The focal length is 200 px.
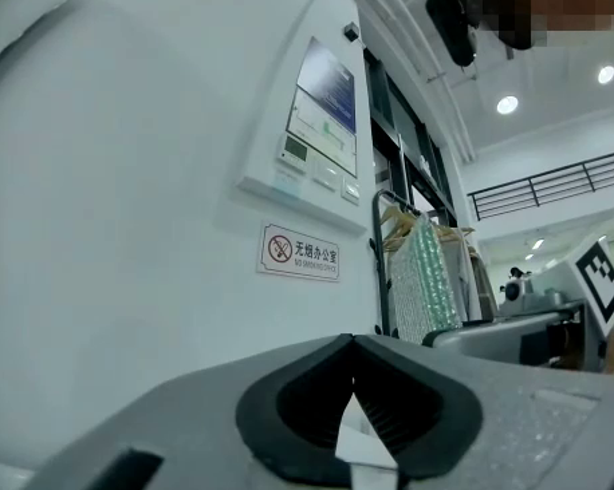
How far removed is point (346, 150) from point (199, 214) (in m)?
0.53

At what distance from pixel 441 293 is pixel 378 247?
1.906 feet

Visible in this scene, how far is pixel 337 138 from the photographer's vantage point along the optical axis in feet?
2.10

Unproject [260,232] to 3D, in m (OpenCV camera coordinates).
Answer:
(-0.105, -0.028, 0.463)

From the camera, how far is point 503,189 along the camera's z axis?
3623 millimetres

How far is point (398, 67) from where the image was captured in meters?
2.48

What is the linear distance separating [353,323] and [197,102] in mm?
709

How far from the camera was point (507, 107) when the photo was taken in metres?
2.74

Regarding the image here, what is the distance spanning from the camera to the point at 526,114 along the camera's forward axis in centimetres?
260.1

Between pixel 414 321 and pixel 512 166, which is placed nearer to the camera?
pixel 414 321

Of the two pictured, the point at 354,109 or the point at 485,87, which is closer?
the point at 354,109

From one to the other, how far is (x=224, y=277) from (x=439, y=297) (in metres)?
0.38

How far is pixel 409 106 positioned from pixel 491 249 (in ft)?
14.91

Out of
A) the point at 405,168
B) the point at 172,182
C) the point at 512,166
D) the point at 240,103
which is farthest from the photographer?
the point at 512,166

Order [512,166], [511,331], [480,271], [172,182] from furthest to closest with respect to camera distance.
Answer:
[512,166] > [480,271] > [172,182] > [511,331]

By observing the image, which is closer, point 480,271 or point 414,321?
point 414,321

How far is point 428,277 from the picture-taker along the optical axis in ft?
0.37

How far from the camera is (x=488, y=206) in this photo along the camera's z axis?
3953 mm

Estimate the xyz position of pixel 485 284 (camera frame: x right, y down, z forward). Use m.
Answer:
(1.088, 0.264, 0.939)

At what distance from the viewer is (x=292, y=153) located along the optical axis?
0.49 meters

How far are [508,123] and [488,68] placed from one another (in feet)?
6.04

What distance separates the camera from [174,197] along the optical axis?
1.180ft

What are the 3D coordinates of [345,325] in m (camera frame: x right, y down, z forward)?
(0.102, 0.233, 0.550)
